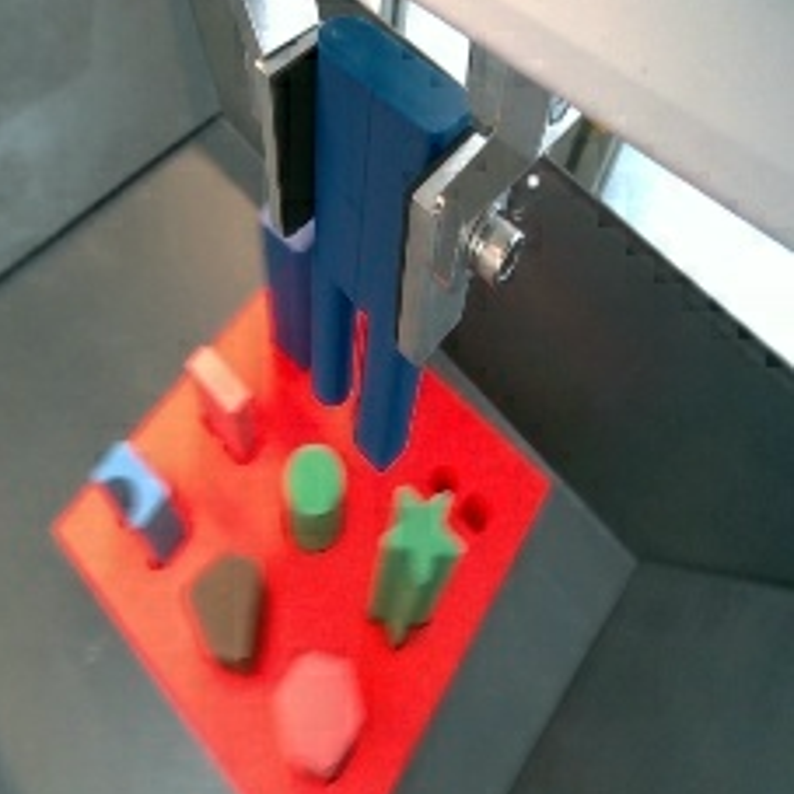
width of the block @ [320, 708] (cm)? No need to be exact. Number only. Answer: 3
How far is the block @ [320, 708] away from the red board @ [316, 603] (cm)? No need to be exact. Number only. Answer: 11
